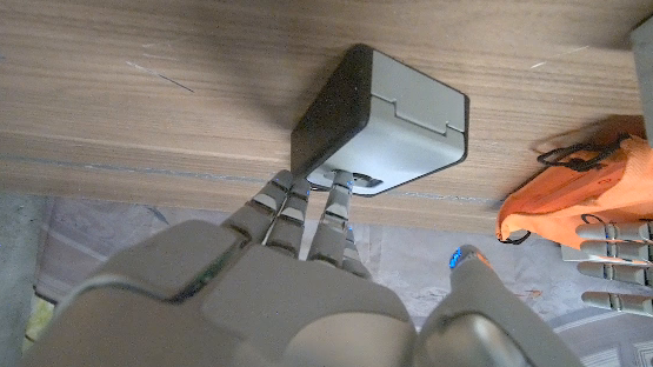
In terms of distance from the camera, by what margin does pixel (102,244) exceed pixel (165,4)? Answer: 0.475 m
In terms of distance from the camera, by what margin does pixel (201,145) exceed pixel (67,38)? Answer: 0.120 m
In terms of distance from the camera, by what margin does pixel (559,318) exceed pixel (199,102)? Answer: 0.398 m
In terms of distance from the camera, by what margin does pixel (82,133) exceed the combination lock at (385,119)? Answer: 0.159 m
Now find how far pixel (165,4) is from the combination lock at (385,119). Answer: 0.117 m
